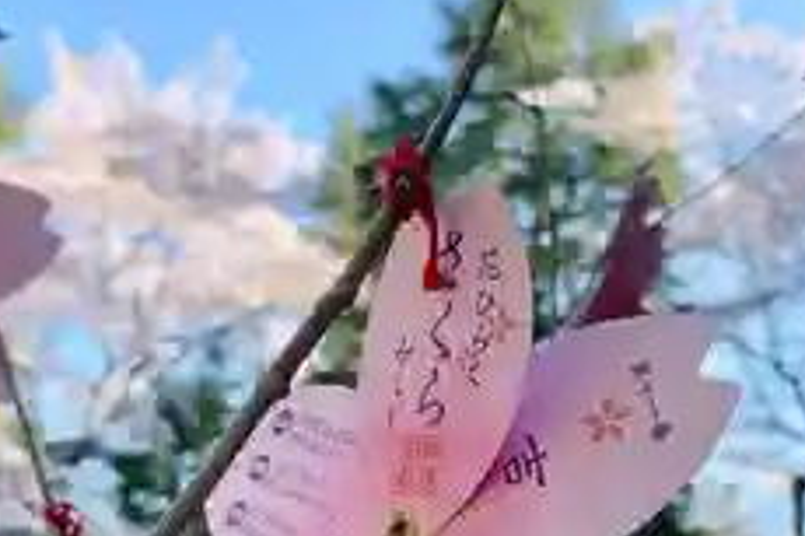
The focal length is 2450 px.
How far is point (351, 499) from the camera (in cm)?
51.8
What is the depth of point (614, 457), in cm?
49.7
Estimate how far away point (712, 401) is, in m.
0.50
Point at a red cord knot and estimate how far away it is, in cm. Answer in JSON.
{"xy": [414, 201], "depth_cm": 51.0}
